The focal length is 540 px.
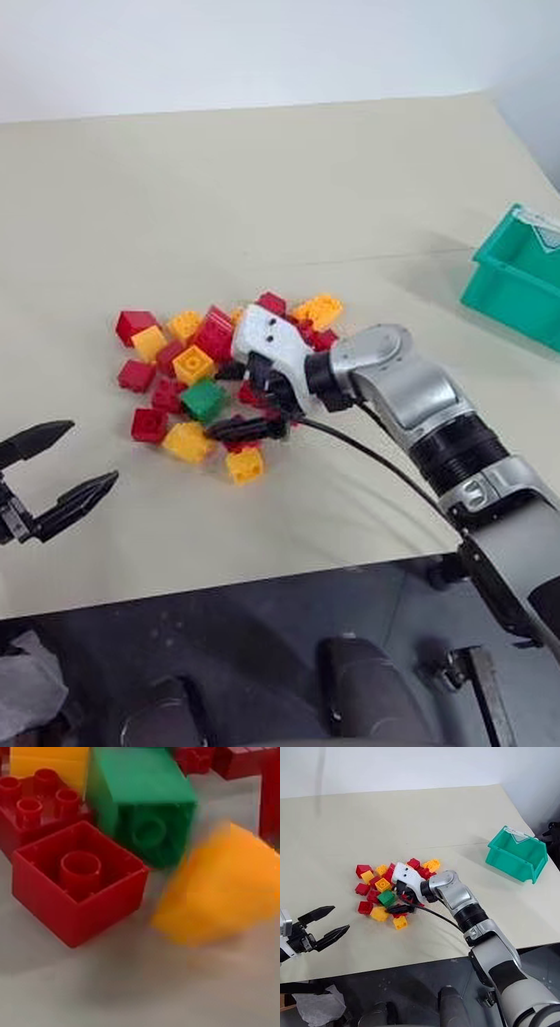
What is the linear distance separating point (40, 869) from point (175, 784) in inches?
2.32

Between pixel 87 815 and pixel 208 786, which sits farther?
pixel 208 786

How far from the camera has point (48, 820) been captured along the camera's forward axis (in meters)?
0.181

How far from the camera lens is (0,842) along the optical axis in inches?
7.53

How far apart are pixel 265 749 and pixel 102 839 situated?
120 millimetres

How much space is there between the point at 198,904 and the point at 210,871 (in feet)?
0.034

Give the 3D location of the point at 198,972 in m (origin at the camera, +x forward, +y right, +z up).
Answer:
(0.163, 0.017, -0.025)

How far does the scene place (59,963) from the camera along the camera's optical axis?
0.519 feet

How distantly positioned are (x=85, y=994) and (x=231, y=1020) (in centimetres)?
4.1

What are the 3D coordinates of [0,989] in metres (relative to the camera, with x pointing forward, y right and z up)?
(0.147, -0.039, -0.028)

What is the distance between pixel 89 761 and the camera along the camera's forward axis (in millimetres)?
208

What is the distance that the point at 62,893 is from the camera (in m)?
0.155

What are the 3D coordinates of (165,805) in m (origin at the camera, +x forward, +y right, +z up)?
(0.185, 0.008, 0.028)

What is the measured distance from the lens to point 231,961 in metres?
0.169

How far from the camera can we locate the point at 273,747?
0.261m

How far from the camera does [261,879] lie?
162mm

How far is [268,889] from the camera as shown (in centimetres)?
16.2

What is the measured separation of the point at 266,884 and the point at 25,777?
0.096 metres

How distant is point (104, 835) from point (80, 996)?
2.13 inches
